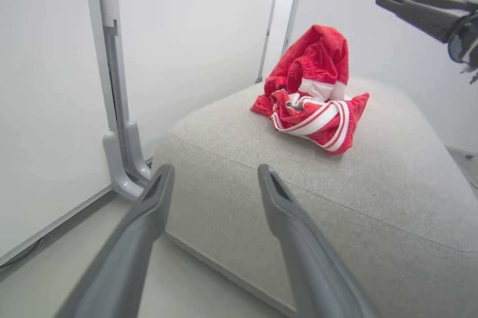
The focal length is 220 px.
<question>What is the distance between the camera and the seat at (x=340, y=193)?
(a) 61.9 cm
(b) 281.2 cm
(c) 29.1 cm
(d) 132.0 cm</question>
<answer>(c)</answer>
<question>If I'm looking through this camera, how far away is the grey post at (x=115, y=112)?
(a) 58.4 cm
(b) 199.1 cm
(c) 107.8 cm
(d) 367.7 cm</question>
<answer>(a)</answer>
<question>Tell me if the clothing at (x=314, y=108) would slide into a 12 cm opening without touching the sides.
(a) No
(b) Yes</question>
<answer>(a)</answer>
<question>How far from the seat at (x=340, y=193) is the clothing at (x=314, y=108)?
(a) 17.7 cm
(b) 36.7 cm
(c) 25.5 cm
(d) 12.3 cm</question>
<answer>(d)</answer>
